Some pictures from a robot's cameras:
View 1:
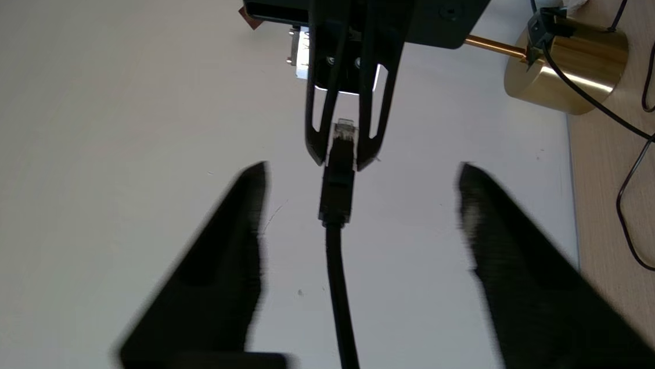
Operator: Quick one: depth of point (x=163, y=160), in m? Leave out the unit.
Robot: 0.464
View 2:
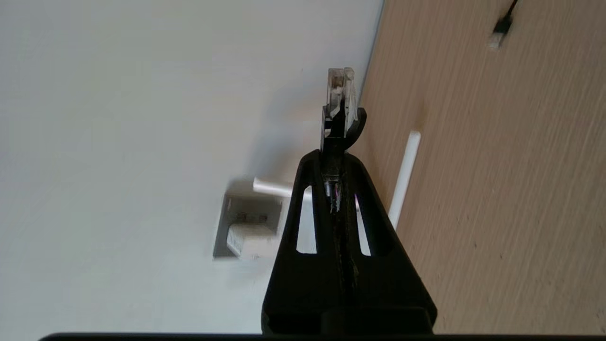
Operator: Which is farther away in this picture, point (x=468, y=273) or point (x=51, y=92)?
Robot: point (x=468, y=273)
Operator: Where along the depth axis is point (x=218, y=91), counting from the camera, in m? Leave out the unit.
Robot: 0.380
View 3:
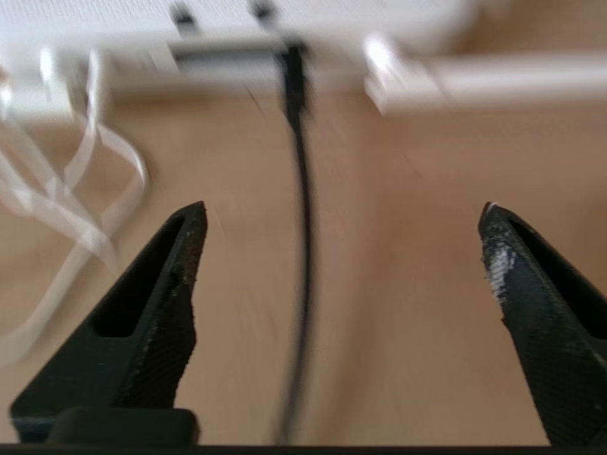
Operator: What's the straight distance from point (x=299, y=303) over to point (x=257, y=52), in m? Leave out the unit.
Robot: 0.110
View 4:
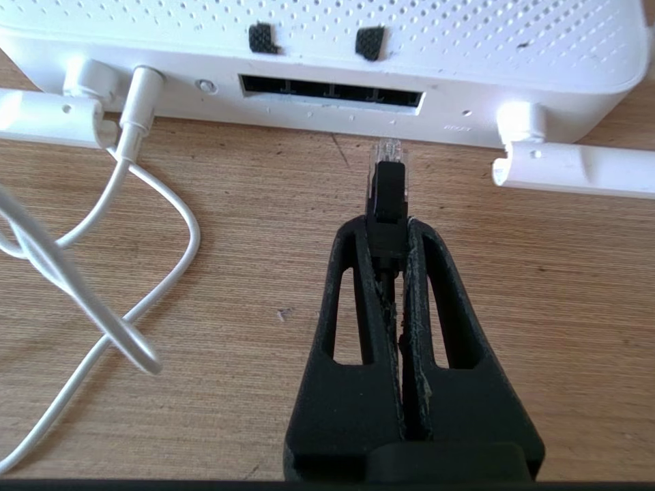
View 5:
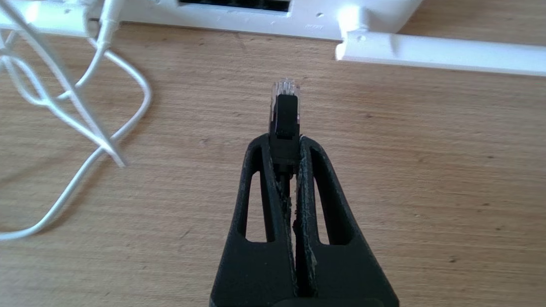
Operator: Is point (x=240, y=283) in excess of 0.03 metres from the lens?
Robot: Yes
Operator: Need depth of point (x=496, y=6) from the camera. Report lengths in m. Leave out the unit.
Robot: 0.199
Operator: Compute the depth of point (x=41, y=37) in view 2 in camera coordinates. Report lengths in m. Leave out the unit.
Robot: 0.284
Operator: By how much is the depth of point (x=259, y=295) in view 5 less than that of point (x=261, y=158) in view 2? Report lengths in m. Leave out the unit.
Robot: 0.363
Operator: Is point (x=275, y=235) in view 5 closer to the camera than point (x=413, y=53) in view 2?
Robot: Yes
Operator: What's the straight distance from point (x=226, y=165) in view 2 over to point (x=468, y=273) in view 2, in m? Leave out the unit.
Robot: 0.319
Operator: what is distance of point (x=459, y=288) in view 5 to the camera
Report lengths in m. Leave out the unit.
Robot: 0.151
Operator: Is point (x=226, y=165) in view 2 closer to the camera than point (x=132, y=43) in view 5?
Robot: No
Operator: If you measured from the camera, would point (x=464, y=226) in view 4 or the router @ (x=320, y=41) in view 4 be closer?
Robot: router @ (x=320, y=41) in view 4
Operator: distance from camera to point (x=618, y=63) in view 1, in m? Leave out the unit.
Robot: 0.510
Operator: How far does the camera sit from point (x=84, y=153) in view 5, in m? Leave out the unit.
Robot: 0.152
